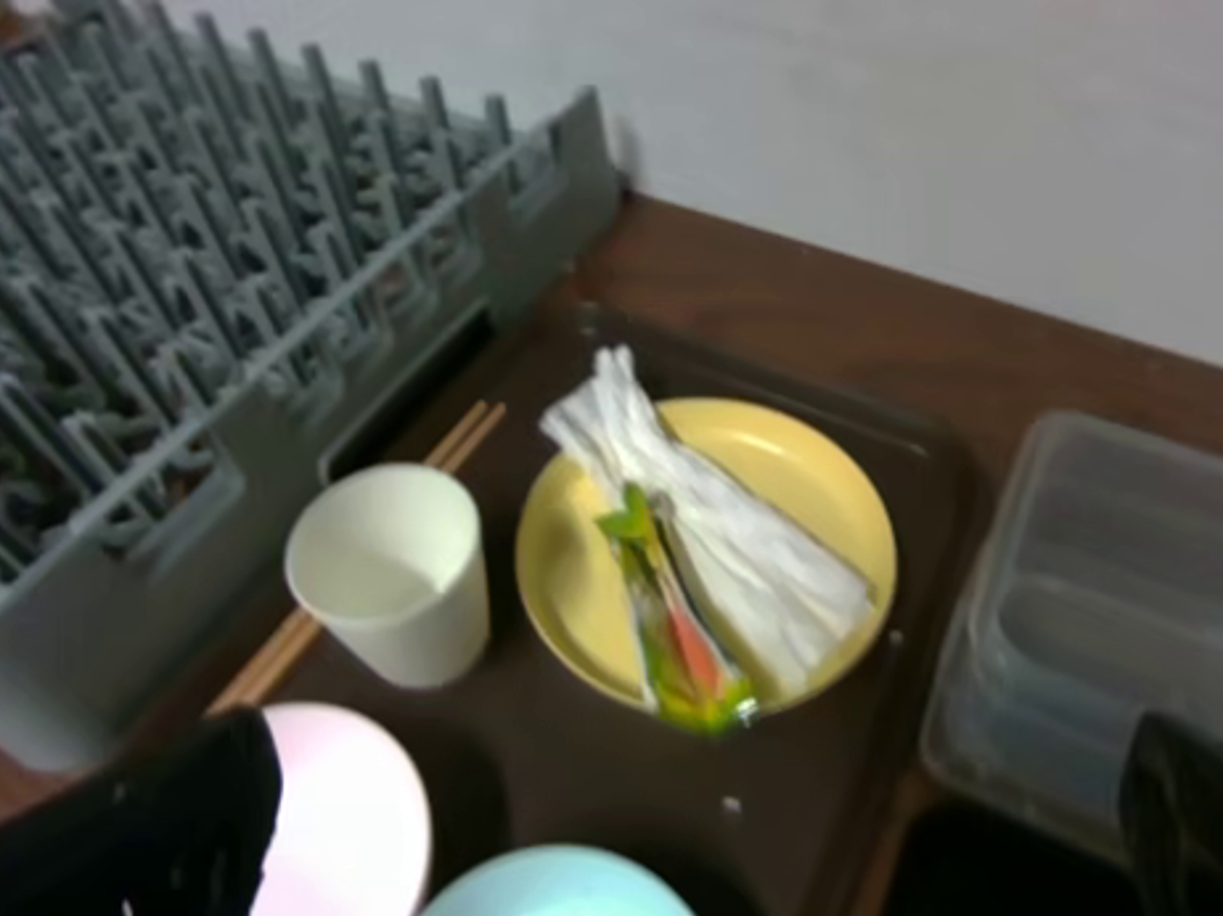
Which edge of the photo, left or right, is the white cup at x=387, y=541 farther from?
Right.
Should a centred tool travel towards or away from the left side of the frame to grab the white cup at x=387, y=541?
Towards.
